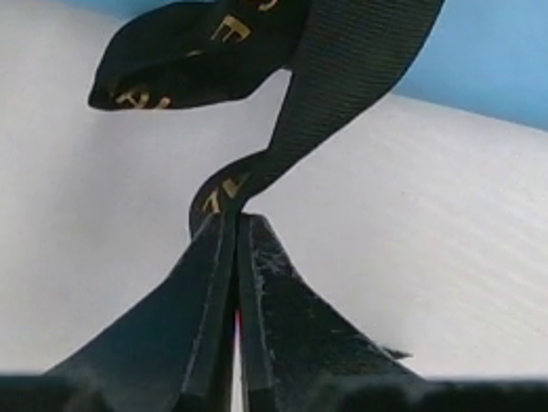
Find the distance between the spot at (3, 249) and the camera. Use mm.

250

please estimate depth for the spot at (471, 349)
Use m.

0.250

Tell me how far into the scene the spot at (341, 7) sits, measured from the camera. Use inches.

6.0

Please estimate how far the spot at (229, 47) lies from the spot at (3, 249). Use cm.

11.4

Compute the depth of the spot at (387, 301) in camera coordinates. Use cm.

24.7

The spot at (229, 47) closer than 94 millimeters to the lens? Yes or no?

No

